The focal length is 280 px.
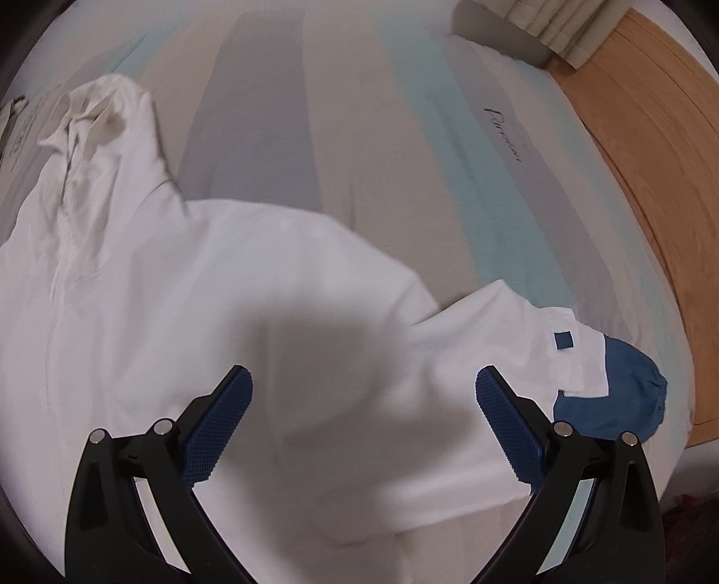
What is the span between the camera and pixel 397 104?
1.068 ft

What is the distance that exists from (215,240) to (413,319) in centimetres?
15.0

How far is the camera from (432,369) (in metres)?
0.17

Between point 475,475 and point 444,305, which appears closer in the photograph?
point 475,475

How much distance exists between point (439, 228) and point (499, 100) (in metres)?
0.43

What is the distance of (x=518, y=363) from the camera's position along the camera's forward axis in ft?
0.61

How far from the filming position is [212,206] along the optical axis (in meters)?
0.19

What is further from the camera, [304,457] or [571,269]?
[571,269]

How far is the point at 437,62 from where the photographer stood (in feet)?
1.35

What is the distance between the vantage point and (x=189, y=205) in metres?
0.18

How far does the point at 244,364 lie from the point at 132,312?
0.10 m

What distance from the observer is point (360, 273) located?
0.604ft

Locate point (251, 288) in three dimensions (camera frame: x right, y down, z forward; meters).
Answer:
(-0.072, -0.004, 0.167)

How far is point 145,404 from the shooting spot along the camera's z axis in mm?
127

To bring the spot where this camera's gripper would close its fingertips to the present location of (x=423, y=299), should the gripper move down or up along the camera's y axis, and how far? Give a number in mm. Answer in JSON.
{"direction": "up", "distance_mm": 33}

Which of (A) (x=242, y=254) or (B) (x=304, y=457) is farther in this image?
(A) (x=242, y=254)

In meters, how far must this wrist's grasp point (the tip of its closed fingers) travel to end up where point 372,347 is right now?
0.04

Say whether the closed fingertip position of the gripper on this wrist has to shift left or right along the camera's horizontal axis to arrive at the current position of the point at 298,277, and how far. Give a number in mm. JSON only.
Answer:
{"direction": "left", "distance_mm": 44}

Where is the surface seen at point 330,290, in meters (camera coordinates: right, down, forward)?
(-0.022, -0.002, 0.176)

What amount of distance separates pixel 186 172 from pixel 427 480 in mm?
336

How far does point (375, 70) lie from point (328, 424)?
48.4 centimetres

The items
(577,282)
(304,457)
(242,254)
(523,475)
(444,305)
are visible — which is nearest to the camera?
(523,475)

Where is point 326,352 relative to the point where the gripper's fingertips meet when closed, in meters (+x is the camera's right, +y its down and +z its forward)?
(-0.024, -0.001, 0.035)

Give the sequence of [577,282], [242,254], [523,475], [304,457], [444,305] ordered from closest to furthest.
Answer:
[523,475] < [304,457] < [242,254] < [444,305] < [577,282]

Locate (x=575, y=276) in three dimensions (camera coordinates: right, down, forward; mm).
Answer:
(281, -23, 295)

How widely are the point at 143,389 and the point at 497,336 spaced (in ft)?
0.81

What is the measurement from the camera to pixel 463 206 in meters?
0.28
